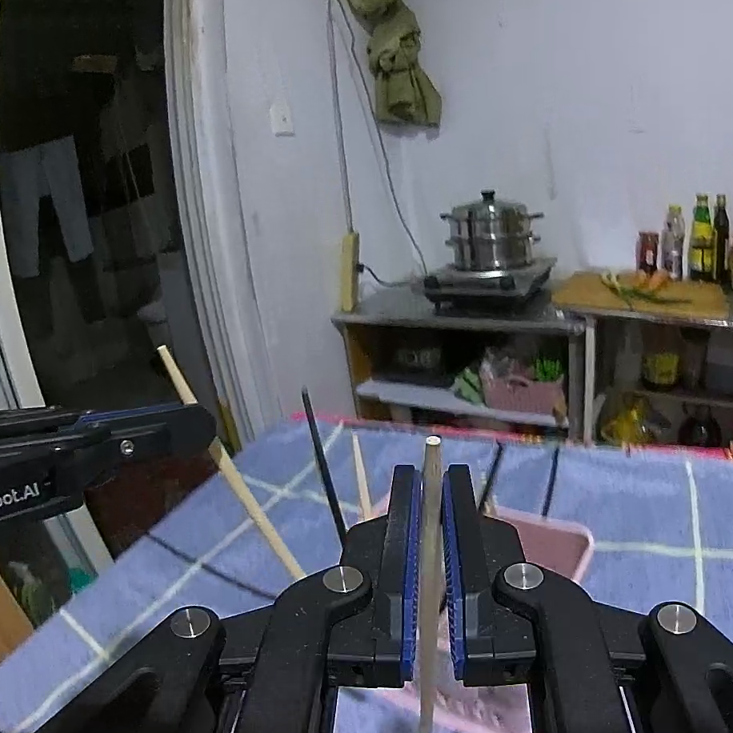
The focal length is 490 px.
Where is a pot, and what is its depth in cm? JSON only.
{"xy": [493, 237], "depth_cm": 133.1}
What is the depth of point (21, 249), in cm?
186.7
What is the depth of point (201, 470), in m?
1.90
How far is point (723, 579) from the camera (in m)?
0.36
